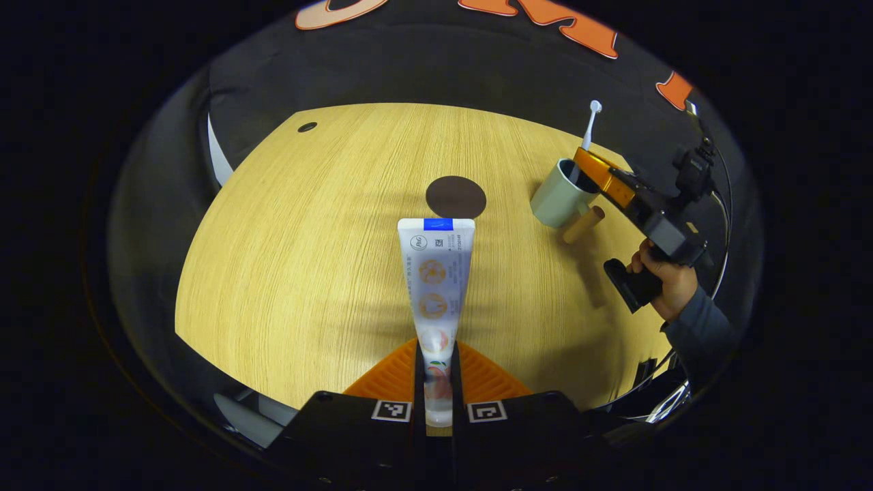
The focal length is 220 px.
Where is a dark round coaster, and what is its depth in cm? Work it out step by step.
Position in the image: (455, 196)
Opposite edges: (425, 197), (485, 197)
Apparent size = 485 - 425 = 60 px
Physical size ≈ 9.5 cm
Distance = focal length × physical size / apparent size = 220 × 9.5 / 60 = 34.8 cm
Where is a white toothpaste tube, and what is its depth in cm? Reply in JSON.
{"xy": [436, 273], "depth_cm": 10.3}
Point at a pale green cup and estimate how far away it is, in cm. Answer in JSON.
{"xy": [560, 196], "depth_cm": 25.9}
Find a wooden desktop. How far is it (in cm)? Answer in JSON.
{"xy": [307, 259], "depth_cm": 26.5}
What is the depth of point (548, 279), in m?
0.27
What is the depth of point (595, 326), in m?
0.24
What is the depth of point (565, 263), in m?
0.29
